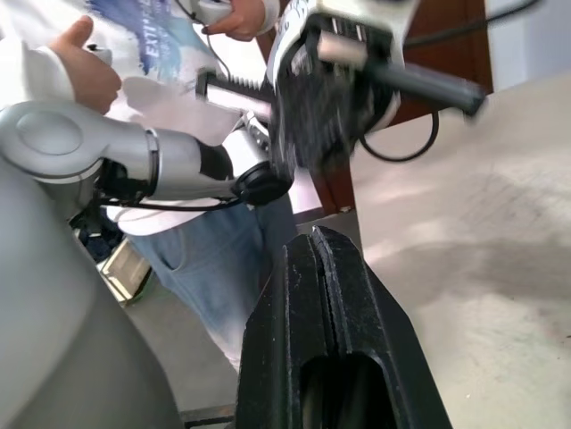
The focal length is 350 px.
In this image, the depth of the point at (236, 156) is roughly 13.6 inches.
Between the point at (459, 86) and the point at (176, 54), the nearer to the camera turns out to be the point at (459, 86).
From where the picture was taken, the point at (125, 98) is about 19.4 inches away.
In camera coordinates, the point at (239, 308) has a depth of 28.6 inches.
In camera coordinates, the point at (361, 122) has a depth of 6.2 inches.
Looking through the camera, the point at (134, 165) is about 11.5 inches away.
